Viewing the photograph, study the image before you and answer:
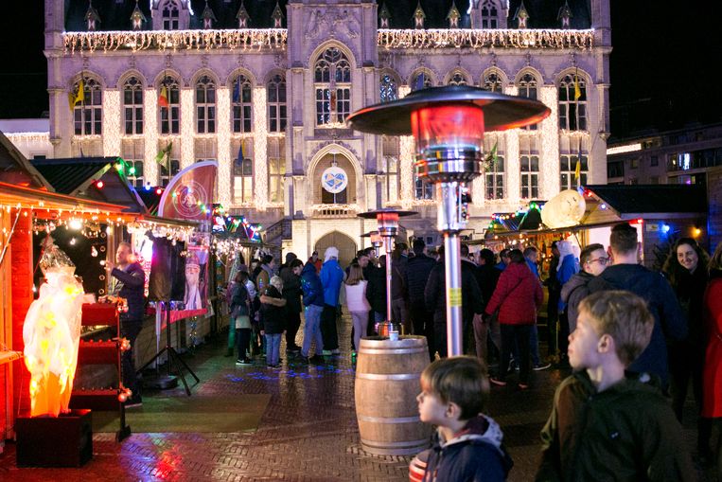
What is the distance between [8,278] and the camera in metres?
7.81

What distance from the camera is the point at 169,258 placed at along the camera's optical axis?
10.9 metres

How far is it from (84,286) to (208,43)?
27.9m

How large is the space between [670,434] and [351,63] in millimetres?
35523

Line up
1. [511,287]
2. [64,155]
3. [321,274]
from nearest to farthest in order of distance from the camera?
[511,287] < [321,274] < [64,155]

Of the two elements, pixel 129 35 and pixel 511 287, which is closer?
pixel 511 287

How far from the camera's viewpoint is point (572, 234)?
16031 mm

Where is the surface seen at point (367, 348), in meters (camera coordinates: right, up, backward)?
(0.06, -0.90, -6.89)

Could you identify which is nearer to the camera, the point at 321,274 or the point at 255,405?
the point at 255,405

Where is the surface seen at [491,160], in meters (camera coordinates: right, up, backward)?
(5.83, 3.59, -36.41)

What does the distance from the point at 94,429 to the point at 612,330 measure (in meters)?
6.84

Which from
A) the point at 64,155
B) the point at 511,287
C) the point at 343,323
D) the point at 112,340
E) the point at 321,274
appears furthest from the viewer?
the point at 64,155

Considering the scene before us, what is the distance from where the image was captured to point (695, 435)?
24.5 feet

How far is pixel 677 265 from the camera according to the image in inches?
271

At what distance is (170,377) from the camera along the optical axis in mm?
10922

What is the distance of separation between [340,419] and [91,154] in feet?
108

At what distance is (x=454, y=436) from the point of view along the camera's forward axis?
2840 millimetres

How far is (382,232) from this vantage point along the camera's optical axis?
13133 millimetres

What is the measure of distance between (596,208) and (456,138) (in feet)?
51.7

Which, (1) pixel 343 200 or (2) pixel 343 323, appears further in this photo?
(1) pixel 343 200

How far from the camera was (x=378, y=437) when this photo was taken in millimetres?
6891

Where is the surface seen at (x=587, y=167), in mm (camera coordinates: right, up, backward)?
(10855, 3543, -39125)

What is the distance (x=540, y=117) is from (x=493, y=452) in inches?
113
